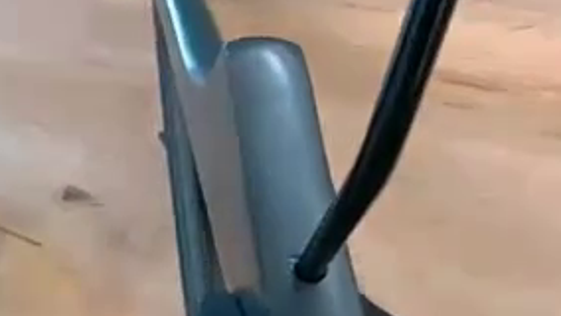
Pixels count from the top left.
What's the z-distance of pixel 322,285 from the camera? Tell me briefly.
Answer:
Roughly 75 millimeters from the viewpoint.
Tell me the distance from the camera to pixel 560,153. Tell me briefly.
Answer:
193 millimeters.
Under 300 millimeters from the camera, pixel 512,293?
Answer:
yes
